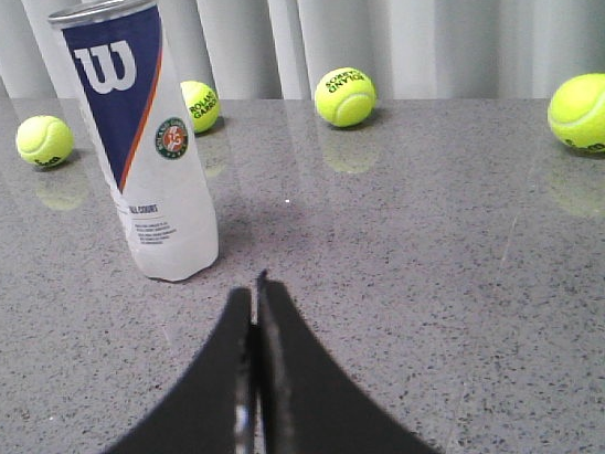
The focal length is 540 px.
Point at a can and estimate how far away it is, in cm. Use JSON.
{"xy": [110, 37], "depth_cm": 32.3}
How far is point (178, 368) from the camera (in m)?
0.34
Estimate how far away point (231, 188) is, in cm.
55.5
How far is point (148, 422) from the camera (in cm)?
6.8
